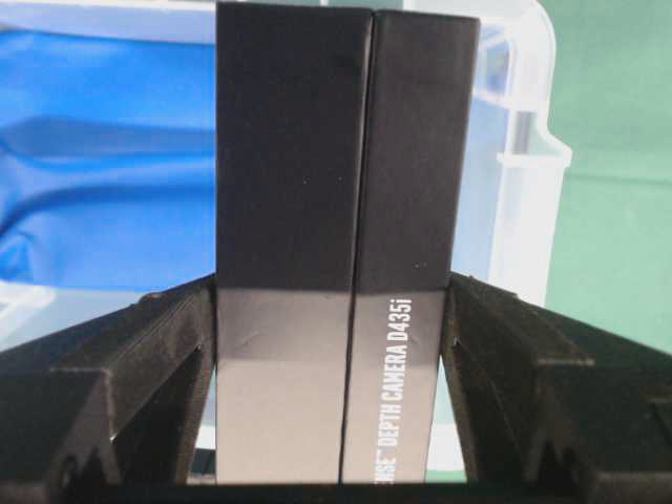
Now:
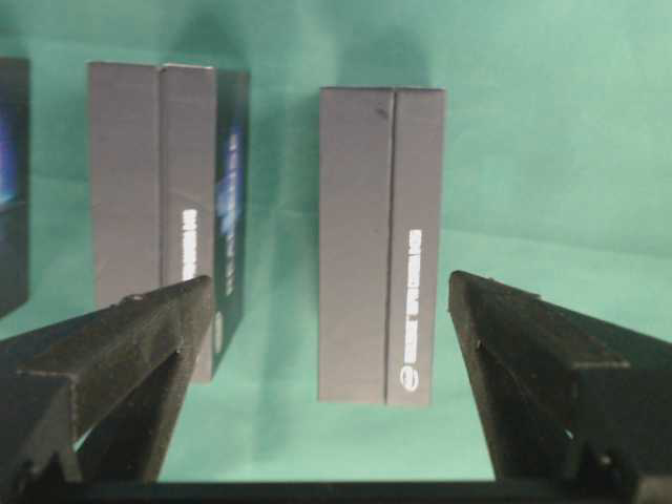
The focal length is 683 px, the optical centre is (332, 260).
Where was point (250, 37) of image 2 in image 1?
hidden
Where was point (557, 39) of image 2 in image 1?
hidden
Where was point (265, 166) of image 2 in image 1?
hidden
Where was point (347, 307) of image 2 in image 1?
out of view
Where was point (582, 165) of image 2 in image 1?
hidden
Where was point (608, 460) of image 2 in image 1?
on the gripper
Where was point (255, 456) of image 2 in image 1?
out of view
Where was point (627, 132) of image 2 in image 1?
hidden
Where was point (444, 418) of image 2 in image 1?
out of view
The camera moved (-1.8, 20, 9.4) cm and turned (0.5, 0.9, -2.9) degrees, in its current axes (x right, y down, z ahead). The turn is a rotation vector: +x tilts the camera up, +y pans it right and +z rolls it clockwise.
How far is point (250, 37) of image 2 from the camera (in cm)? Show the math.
In image 1: hidden, so can't triangulate
Depth ≈ 36.6 cm
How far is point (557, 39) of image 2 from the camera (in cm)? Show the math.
In image 1: hidden, so can't triangulate
Depth ≈ 35.6 cm
